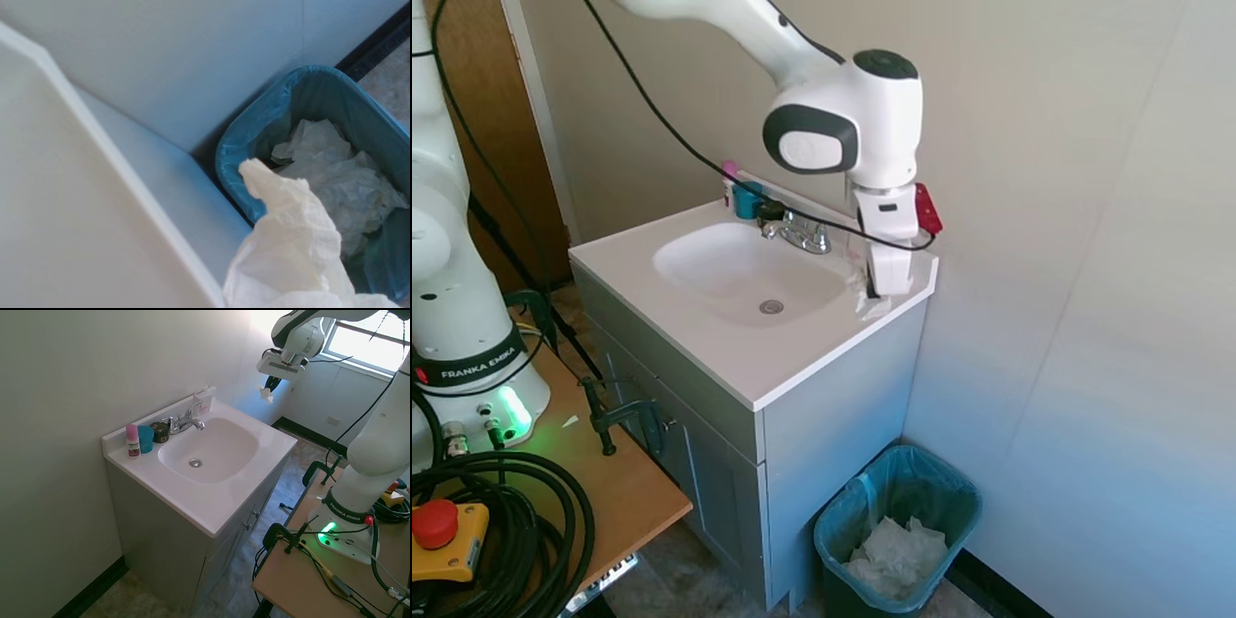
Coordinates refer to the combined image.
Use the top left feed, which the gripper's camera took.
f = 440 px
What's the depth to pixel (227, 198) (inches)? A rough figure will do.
32 inches
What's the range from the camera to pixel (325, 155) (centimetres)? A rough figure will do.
93 centimetres
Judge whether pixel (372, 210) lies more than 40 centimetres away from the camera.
Yep
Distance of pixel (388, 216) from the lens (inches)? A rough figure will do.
34 inches
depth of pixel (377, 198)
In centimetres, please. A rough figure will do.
85 centimetres
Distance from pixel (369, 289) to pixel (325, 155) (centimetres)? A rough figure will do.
29 centimetres
